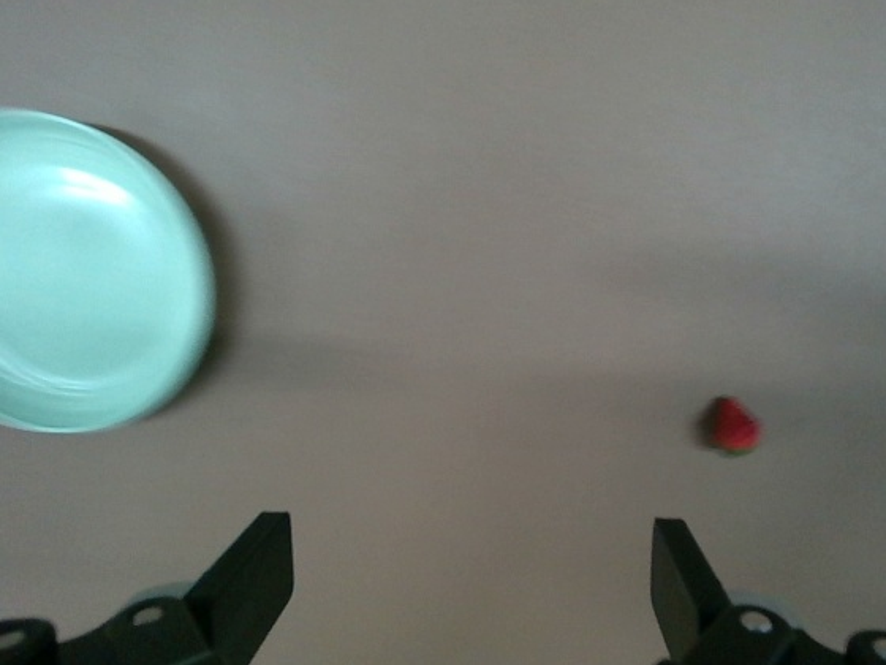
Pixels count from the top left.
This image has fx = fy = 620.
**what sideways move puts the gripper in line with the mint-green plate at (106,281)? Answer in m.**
0.250 m to the left, approximately.

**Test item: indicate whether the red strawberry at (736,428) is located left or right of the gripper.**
From what I can see, right.

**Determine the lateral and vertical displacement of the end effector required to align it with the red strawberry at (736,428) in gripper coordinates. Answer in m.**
Move the gripper 0.160 m to the right and 0.031 m down.

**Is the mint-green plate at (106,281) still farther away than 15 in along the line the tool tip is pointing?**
nope

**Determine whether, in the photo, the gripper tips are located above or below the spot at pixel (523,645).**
The gripper tips appear above the spot at pixel (523,645) in the photo.

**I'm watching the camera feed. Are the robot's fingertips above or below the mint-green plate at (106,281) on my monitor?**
In the photo, the robot's fingertips are below the mint-green plate at (106,281).

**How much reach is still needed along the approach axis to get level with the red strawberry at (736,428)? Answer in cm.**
24.2 cm along the approach axis.

